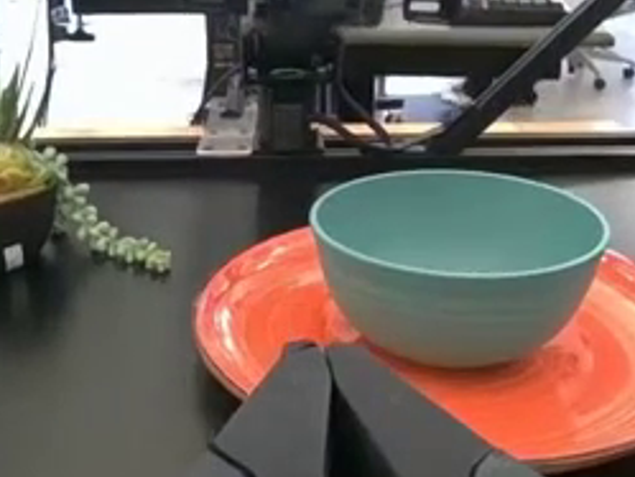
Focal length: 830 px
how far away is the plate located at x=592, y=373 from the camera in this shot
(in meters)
approx. 0.429m
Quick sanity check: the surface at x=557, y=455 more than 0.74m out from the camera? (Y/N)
N
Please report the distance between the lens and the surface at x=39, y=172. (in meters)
approx. 0.556m
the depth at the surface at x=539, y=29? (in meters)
approx. 1.067m
